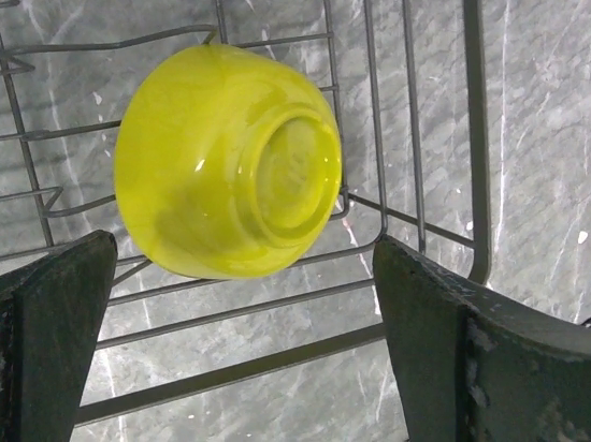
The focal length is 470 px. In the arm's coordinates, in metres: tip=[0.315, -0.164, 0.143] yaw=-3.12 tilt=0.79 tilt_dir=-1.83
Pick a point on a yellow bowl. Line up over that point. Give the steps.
Yellow bowl: pixel (229, 162)
Where the gripper would land: (224, 223)
Error right in the picture ≈ 0.001 m
Error up in the picture ≈ 0.023 m
Picture right, in the arm's axes = (cos(yaw), sin(yaw)) = (cos(-3.12), sin(-3.12)) = (-1.000, -0.022)
Picture up, in the arm's axes = (-sin(yaw), cos(yaw)) = (0.022, -1.000)
Move = error right × picture right + error up × picture up = 0.001 × (-1.000, -0.022) + 0.023 × (0.022, -1.000) = (0.000, -0.023) m
Goal = tip + move = (0.315, -0.164) + (0.000, -0.023) = (0.315, -0.187) m
Distance to move = √(0.000² + (-0.023)²) = 0.023 m
Already lined up (within 0.02 m)? 0.023 ≥ 0.02, so no
